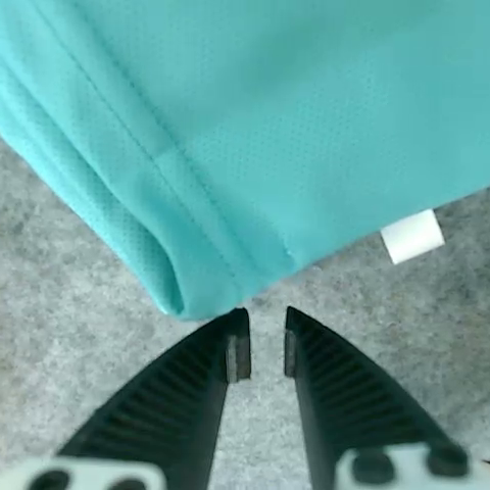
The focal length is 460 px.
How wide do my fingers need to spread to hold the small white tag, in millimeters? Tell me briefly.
Just about 15 mm.
